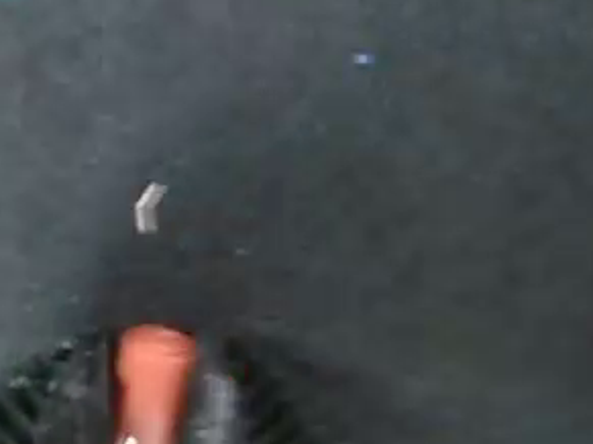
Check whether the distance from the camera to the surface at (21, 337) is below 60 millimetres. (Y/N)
N.
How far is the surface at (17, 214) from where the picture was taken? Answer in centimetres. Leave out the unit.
11.5
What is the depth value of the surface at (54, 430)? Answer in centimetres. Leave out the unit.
10.5
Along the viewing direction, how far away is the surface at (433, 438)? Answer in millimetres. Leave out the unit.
129
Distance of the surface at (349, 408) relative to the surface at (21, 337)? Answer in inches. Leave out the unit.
1.8
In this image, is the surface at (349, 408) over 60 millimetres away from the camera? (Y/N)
Y.
